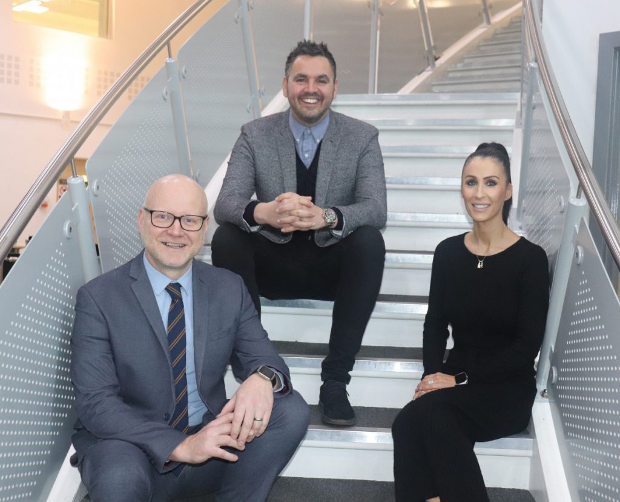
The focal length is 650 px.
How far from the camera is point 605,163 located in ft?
11.7

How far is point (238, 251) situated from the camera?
7.34 feet

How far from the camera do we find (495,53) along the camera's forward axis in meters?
6.10

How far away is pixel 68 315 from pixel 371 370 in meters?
1.01

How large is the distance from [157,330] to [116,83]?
105 cm

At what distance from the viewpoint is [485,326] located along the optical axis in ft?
6.45

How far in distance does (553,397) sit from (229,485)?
3.33ft

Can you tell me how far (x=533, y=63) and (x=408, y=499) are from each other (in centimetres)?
203

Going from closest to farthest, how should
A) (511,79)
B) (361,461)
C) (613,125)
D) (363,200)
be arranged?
(361,461) < (363,200) < (613,125) < (511,79)

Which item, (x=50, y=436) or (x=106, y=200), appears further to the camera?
(x=106, y=200)

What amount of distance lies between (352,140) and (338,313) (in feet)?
2.43

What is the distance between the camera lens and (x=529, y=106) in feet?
9.66

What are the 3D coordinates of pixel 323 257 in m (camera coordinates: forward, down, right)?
(2.34, 0.02, 0.05)

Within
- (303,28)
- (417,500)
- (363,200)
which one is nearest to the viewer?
(417,500)

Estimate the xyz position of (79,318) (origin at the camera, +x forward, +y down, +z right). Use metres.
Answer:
(1.71, 0.18, -0.61)

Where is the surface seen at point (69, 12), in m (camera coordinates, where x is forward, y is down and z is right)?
(7.86, -2.89, -2.91)

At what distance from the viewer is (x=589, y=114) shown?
12.0 ft

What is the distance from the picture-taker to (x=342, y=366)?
2131 millimetres

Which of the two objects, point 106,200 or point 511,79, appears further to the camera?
point 511,79

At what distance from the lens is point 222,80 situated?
3.47 meters

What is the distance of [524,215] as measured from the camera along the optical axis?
9.39 ft

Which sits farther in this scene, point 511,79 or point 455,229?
point 511,79

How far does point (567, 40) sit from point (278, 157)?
2.11m
